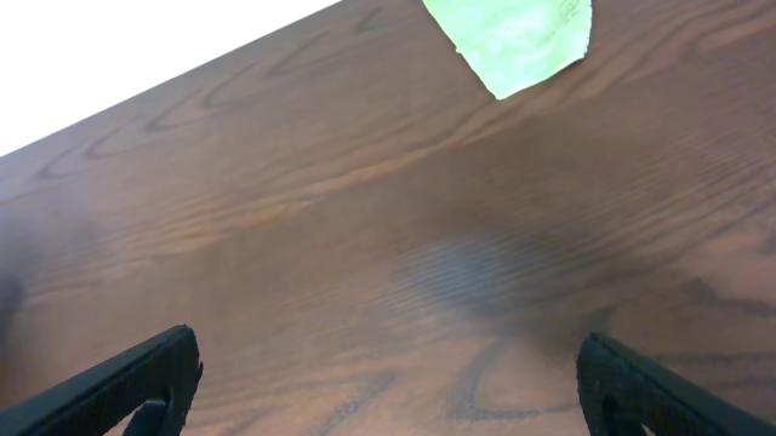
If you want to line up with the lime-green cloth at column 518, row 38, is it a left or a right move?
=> right
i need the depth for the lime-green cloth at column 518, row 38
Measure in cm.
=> 41.1
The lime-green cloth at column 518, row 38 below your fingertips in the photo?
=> no
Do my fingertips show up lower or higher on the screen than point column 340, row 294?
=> lower
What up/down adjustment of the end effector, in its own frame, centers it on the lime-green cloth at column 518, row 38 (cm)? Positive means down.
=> -7.1
